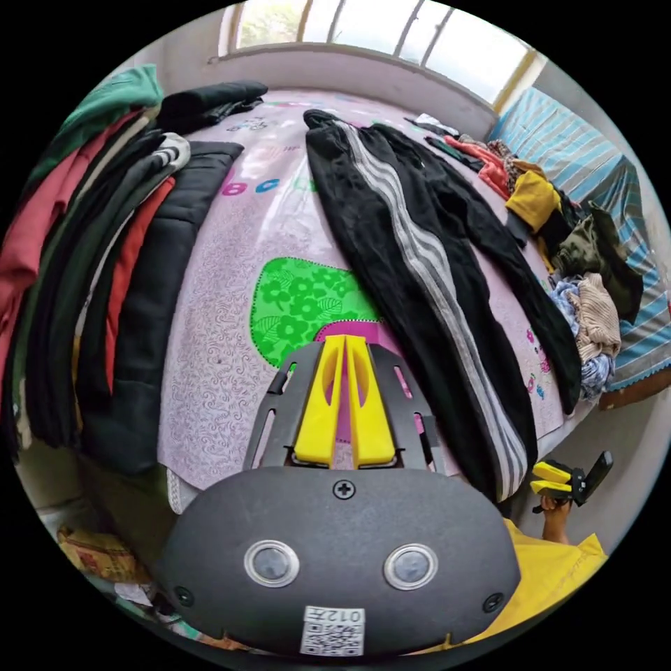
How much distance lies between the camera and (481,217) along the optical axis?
1.003 ft

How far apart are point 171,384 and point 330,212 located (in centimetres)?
25.6

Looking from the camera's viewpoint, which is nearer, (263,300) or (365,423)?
(365,423)

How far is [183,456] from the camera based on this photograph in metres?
0.118

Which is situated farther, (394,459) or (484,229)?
(484,229)

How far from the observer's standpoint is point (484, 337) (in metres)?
0.213

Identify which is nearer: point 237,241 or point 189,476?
point 189,476

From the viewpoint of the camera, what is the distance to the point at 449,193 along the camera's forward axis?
0.263 metres

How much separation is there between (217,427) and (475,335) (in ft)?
0.942

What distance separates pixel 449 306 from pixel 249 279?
21.1 centimetres

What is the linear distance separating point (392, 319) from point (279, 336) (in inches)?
4.25

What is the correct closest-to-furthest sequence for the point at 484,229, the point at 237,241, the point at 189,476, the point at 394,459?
the point at 394,459 → the point at 189,476 → the point at 237,241 → the point at 484,229

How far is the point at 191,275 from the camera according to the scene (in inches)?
6.66

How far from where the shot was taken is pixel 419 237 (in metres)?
0.232

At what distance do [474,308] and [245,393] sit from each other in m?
0.279

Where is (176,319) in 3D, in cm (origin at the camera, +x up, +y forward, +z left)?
(2.2, 15.6, 15.9)

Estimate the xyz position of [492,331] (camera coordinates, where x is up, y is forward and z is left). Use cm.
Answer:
(1.3, 21.5, -20.7)

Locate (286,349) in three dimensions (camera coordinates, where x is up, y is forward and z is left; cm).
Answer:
(-0.7, 16.3, 4.2)

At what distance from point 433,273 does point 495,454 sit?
232mm

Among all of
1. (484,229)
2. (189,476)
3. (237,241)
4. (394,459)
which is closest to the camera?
(394,459)

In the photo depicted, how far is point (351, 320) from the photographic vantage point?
18.6 centimetres

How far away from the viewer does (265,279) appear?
171 mm

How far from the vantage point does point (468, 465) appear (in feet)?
0.550
